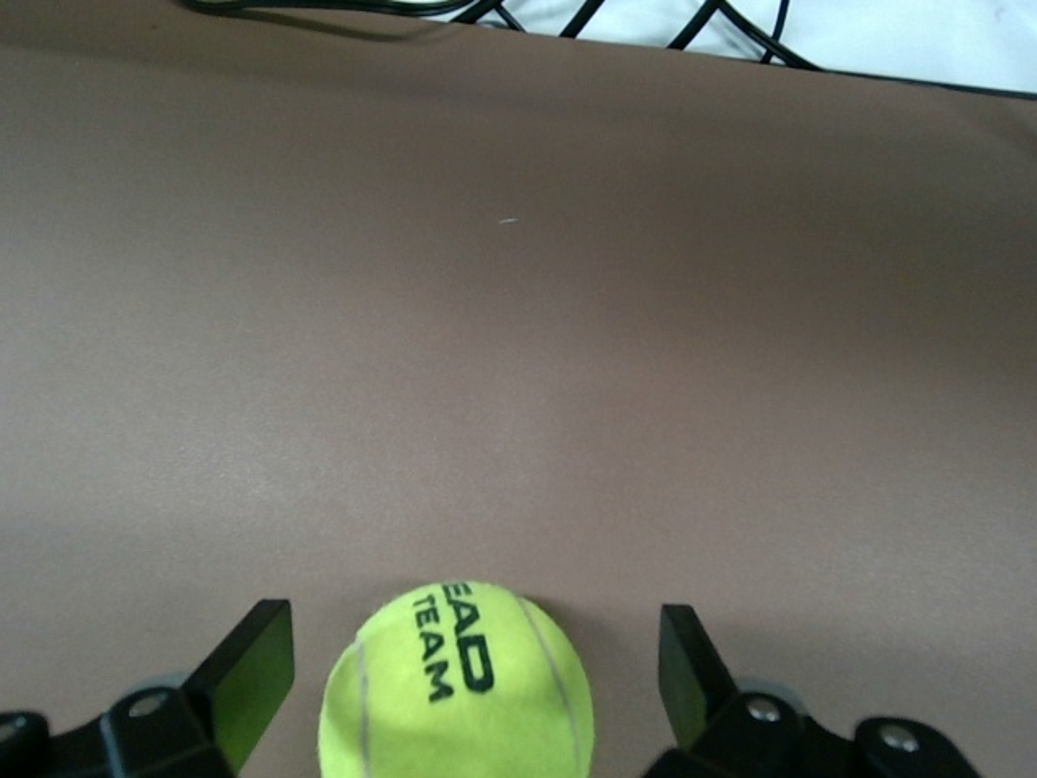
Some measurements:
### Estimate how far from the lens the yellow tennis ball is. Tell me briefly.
Relative to the camera, the yellow tennis ball sits at a depth of 13.7 centimetres.

